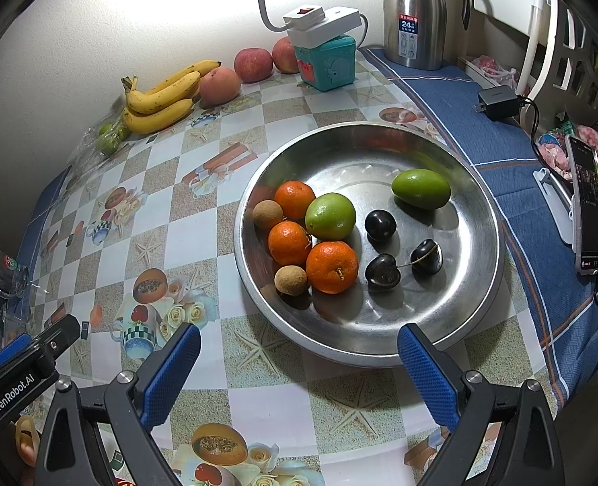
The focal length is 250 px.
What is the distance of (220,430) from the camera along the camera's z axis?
6.07 inches

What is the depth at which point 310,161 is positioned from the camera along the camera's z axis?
9.94 inches

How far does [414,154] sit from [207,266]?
245 mm

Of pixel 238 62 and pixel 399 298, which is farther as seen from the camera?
pixel 238 62

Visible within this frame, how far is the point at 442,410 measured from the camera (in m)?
0.058

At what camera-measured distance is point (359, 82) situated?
1.123ft

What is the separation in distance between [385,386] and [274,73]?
52.8 centimetres

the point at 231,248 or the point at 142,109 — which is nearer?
the point at 231,248

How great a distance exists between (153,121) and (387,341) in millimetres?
492

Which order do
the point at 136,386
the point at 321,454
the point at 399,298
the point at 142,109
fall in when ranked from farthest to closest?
the point at 142,109, the point at 399,298, the point at 321,454, the point at 136,386

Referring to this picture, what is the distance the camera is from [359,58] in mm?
392

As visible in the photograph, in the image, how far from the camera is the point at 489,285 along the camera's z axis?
14.6 cm

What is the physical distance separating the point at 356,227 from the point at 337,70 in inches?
10.49

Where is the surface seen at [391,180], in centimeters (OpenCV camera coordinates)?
(9.7, -6.7, 24.0)

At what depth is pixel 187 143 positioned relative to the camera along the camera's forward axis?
335 millimetres

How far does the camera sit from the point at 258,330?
0.194 m

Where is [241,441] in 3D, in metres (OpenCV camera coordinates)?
(-0.047, 0.159, 0.147)

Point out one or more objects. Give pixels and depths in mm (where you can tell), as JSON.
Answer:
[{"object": "steel kettle", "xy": [415, 24]}, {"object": "charger", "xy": [498, 104]}, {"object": "steel bowl", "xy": [475, 285], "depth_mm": 161}, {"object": "phone", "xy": [588, 205]}, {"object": "power strip", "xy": [332, 27]}]
